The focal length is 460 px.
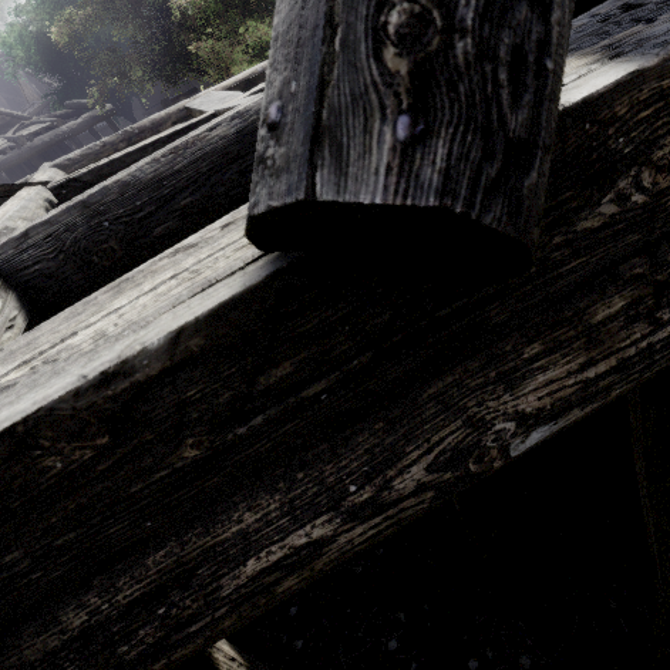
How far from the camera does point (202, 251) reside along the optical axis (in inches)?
39.2

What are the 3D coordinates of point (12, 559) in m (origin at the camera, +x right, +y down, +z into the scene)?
(-0.60, 0.42, 0.81)

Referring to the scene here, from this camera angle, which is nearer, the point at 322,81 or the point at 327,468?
the point at 322,81

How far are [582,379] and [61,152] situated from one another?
2992 cm

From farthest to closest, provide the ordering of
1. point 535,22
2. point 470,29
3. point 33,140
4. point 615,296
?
point 33,140
point 615,296
point 535,22
point 470,29

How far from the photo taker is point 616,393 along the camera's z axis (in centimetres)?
110

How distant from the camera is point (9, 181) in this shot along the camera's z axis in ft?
69.4

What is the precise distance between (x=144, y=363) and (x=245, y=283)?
0.68 ft

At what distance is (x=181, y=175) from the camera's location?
2168 mm

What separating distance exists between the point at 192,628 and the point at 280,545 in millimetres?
271

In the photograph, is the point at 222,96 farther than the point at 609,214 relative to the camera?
Yes

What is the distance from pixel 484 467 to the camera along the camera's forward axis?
1046mm

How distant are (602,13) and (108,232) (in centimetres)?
198

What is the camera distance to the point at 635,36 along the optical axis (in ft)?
3.23

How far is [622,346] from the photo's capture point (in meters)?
1.03

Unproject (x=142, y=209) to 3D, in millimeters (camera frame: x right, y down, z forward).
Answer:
(-879, -562, 2167)

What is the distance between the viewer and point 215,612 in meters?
0.95

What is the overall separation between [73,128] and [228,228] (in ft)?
90.2

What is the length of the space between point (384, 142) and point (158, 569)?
35.9 inches

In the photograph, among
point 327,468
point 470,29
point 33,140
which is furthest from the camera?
point 33,140

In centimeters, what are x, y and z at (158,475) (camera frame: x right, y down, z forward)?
(-33, 27, 84)

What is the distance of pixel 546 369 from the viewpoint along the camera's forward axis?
1009 mm

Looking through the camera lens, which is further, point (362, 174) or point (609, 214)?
point (609, 214)
